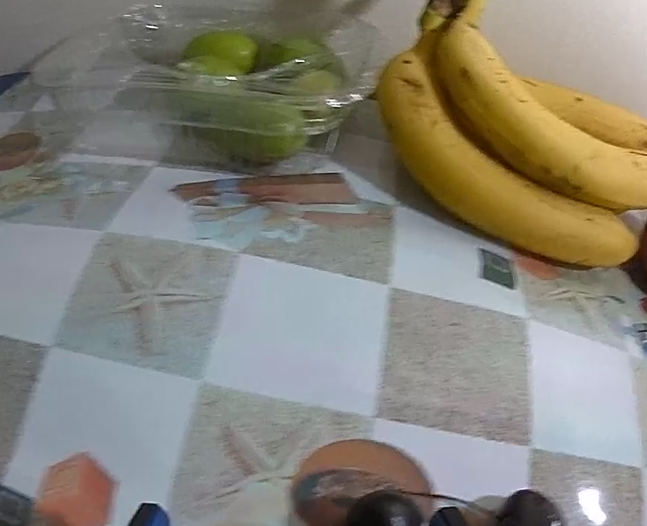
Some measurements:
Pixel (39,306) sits 17 centimetres from the camera.
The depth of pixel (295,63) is 25 centimetres.
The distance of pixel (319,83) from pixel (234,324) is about 15 centimetres.
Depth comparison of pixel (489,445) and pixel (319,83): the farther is pixel (319,83).
